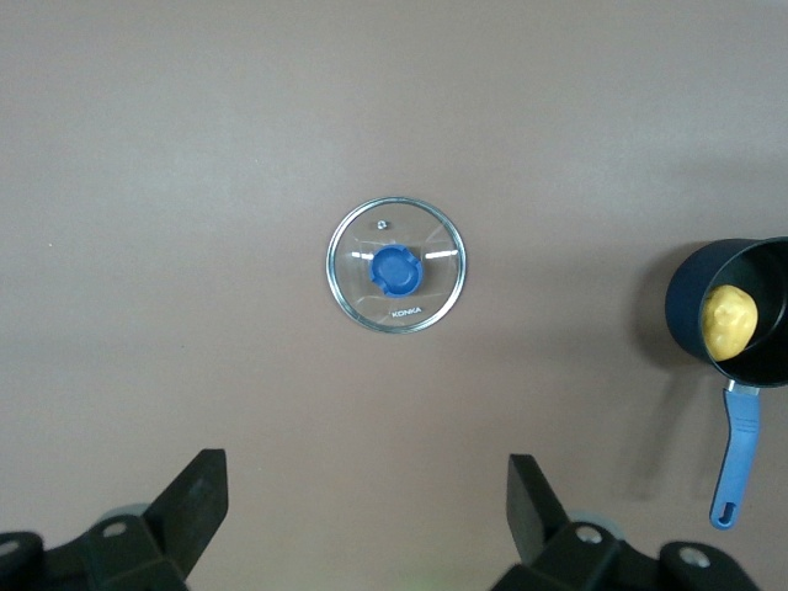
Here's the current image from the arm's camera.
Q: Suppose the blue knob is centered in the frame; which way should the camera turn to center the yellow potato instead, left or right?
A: right
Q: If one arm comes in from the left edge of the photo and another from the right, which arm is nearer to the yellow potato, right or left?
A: right
